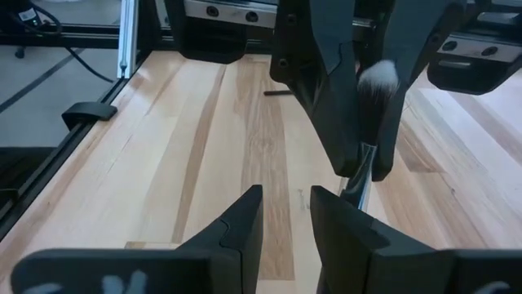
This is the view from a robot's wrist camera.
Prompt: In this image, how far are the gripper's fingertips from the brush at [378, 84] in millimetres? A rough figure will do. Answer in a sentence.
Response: The Euclidean distance from the gripper fingertips to the brush at [378, 84] is 53 mm.

